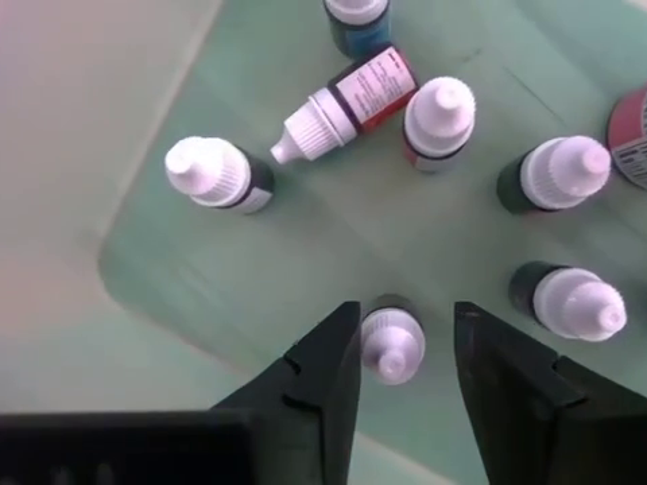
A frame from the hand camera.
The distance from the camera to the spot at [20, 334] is 17 centimeters.
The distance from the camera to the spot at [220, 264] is 15 centimeters.
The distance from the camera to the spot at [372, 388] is 15 centimeters.
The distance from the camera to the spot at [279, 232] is 15 centimeters.
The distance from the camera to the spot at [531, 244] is 14 centimeters.
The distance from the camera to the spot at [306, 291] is 15 centimeters.
